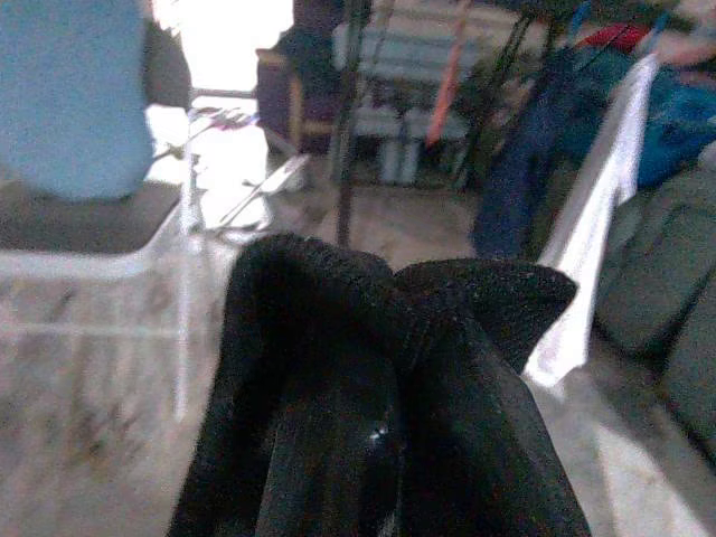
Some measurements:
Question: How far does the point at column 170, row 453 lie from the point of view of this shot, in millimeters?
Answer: Measured from the camera, the point at column 170, row 453 is 891mm away.

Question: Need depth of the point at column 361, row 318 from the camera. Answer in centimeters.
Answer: From the viewpoint of this photo, the point at column 361, row 318 is 6.7cm away.

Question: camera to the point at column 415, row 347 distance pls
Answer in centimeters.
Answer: From the lens, the point at column 415, row 347 is about 6.4cm away.

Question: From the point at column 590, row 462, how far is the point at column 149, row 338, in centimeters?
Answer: Between the point at column 590, row 462 and the point at column 149, row 338, the distance is 106.6cm.

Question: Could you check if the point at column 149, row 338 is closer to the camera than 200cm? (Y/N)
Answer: Y

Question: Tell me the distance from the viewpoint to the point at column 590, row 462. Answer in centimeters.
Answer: The camera sees the point at column 590, row 462 at a depth of 98.6cm.

